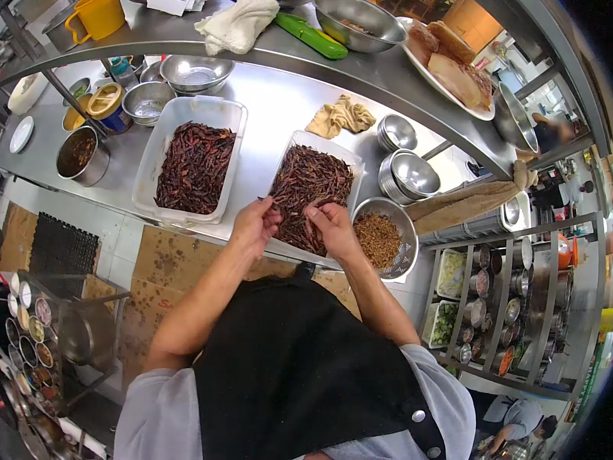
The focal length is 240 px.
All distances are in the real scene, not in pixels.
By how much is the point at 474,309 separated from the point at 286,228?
1.376 m

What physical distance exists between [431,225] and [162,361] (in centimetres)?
78.1

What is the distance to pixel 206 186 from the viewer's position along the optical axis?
57.7 centimetres

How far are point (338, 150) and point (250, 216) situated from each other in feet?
1.416

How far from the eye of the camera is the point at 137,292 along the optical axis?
131.7 cm

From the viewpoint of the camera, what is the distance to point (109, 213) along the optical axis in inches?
51.97

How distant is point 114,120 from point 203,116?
0.353 metres

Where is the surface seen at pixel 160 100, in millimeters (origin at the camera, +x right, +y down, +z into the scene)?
(-492, -454, 607)

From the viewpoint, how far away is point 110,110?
485 millimetres

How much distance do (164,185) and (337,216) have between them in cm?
46.2

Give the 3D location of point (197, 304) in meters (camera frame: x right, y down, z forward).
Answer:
(-0.187, 0.131, 0.364)

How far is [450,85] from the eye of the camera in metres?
0.263

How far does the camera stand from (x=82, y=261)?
1.248 m

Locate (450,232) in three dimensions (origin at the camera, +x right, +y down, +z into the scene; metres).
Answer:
(1.055, 0.015, 1.477)

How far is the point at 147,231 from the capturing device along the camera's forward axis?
140.9 cm

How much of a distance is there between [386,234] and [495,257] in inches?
46.75

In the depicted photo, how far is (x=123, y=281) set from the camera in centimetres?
130.2

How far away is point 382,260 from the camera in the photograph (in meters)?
0.725
